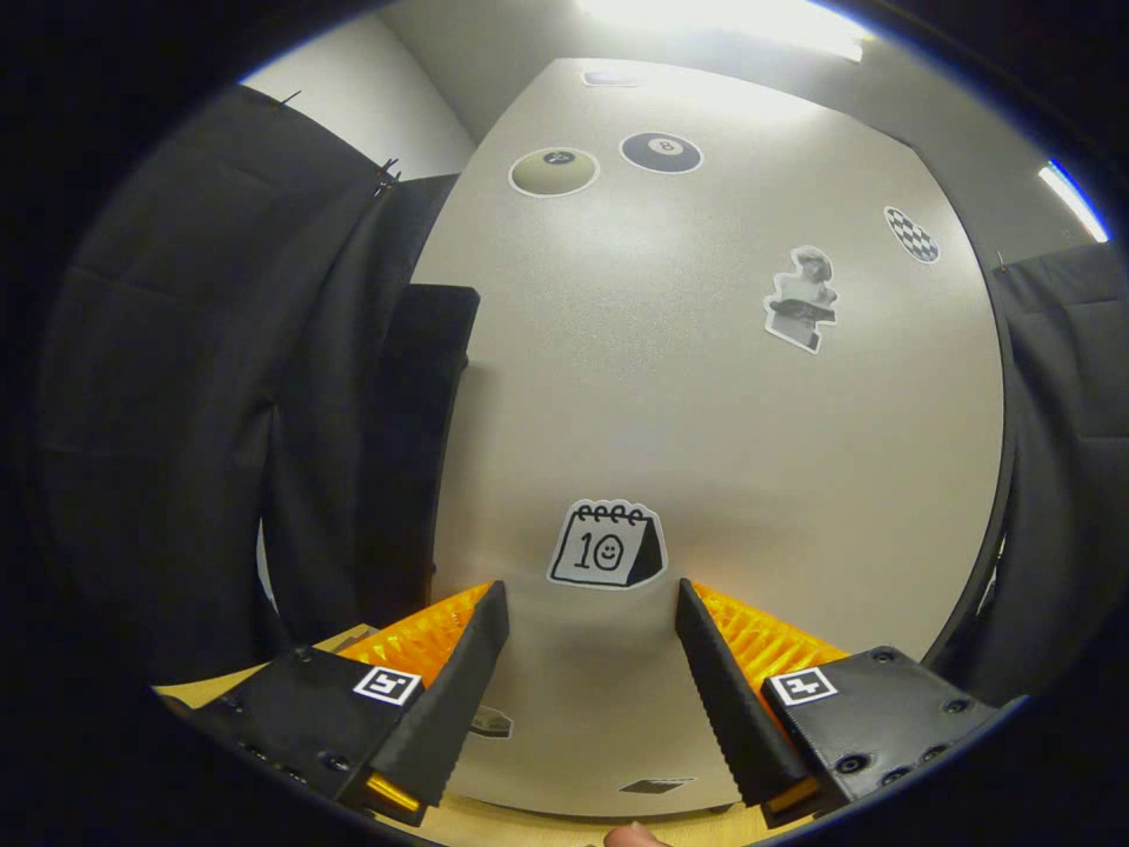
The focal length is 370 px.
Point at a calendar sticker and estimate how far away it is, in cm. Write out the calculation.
Location: (606, 545)
Endpoints: (558, 538), (665, 551)
Size in pixels = sqrt((665 - 558)**2 + (551 - 538)**2) = 108 px
Actual size ~ 4.4 cm
Distance from the camera = focal length * actual size / size in pixels = 370 * 4.4 / 108 = 15.1 cm
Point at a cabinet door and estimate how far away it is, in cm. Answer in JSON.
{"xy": [708, 401], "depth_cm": 14.9}
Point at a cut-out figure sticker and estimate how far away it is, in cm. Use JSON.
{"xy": [802, 299], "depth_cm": 15.2}
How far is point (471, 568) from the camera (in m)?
0.145
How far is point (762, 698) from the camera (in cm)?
6.1
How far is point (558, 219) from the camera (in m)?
0.162
